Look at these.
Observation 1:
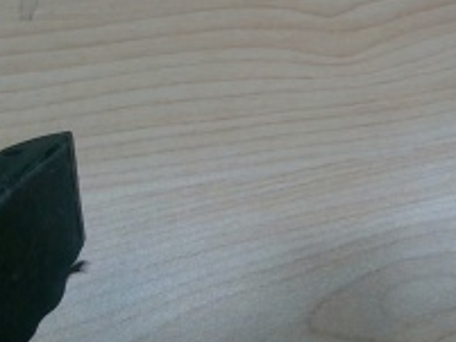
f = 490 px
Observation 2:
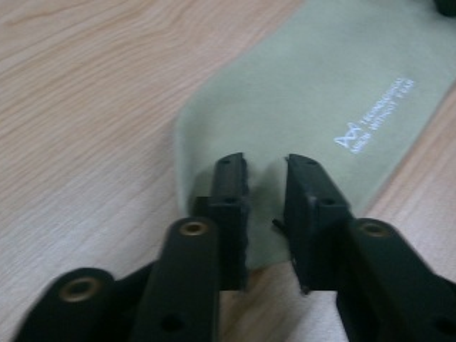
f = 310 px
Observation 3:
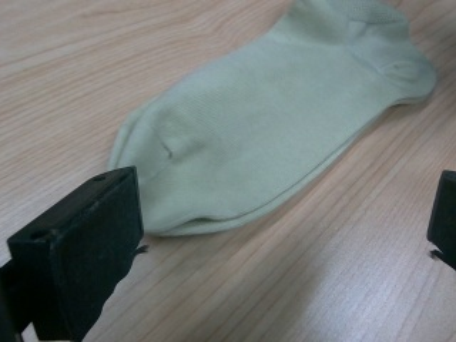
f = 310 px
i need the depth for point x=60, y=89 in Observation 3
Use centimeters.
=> The distance from the camera to point x=60, y=89 in Observation 3 is 15.3 cm.
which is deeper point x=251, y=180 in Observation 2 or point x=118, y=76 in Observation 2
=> Between point x=251, y=180 in Observation 2 and point x=118, y=76 in Observation 2, the greater distance from the camera belongs to point x=118, y=76 in Observation 2.
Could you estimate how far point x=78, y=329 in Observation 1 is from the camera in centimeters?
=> The z-distance from the camera to point x=78, y=329 in Observation 1 is 12.4 cm.
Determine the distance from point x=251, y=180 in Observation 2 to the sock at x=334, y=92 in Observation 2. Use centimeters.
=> Point x=251, y=180 in Observation 2 and the sock at x=334, y=92 in Observation 2 are 4.9 cm apart.
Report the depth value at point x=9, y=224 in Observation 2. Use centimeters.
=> The z-distance from the camera to point x=9, y=224 in Observation 2 is 10.7 cm.
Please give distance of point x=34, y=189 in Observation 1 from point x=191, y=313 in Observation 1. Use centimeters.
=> A straight line from point x=34, y=189 in Observation 1 to point x=191, y=313 in Observation 1 would be 6.2 cm long.
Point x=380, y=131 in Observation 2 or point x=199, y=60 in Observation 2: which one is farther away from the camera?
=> Comparing how far point x=380, y=131 in Observation 2 and point x=199, y=60 in Observation 2 are from the camera, the farther is point x=199, y=60 in Observation 2.
